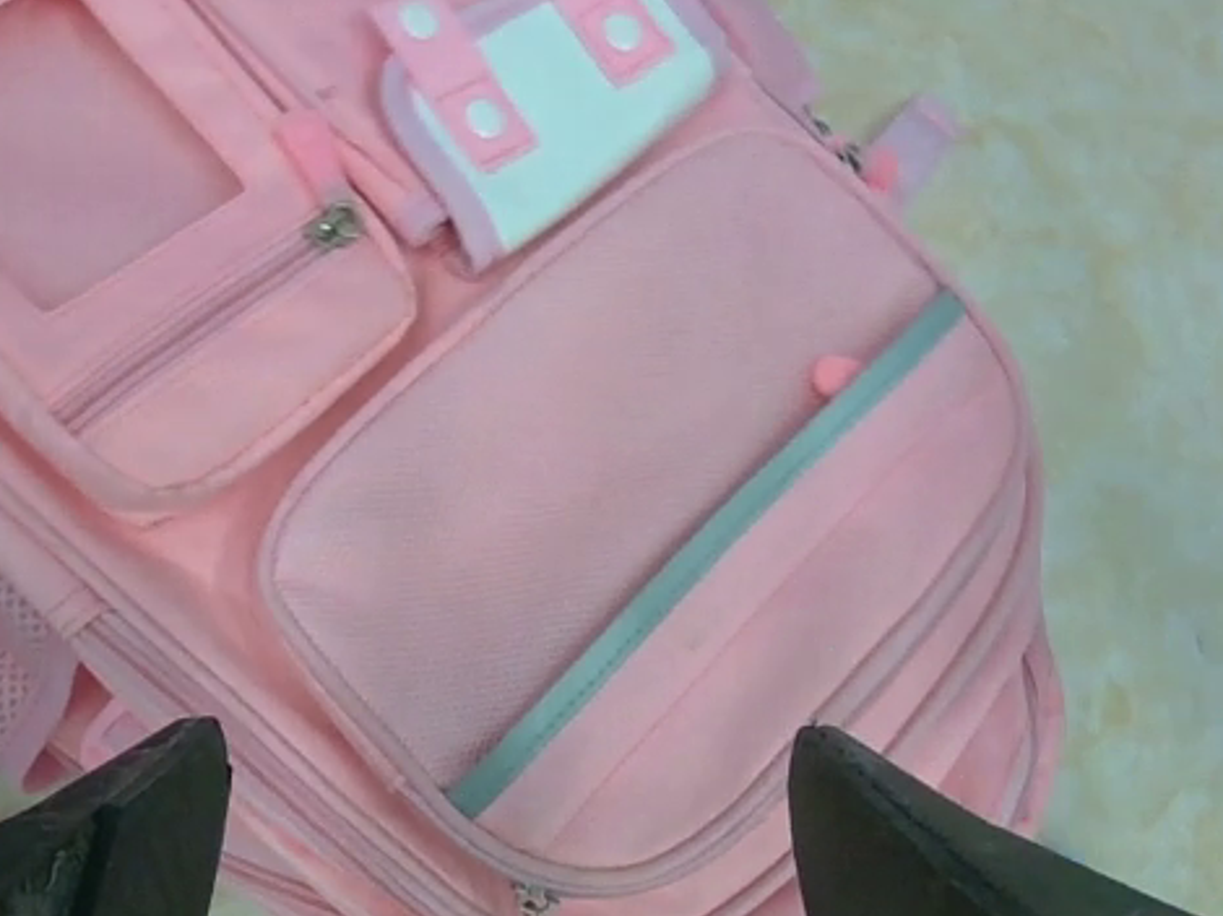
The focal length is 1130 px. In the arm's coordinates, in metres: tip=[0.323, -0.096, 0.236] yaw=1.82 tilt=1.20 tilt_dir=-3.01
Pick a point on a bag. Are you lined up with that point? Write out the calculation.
Bag: pixel (420, 480)
Going straight down, the gripper lands at: (338, 857)
Gap right in the image ~ 0.013 m
Gap up in the image ~ 0.095 m
Image right, in the arm's axes = (cos(yaw), sin(yaw)) = (cos(1.82), sin(1.82)) = (-0.247, 0.969)
Image up, in the arm's axes = (-sin(yaw), cos(yaw)) = (-0.969, -0.247)
Move = gap right * image right + gap up * image up = 0.013 * (-0.247, 0.969) + 0.095 * (-0.969, -0.247) = (-0.095, -0.011) m
Target = tip + move = (0.323, -0.096) + (-0.095, -0.011) = (0.228, -0.107) m
Distance to move = sqrt((-0.095)**2 + (-0.011)**2) = 0.096 m
Lined up (within 0.02 m)? 0.096 >= 0.02, so no
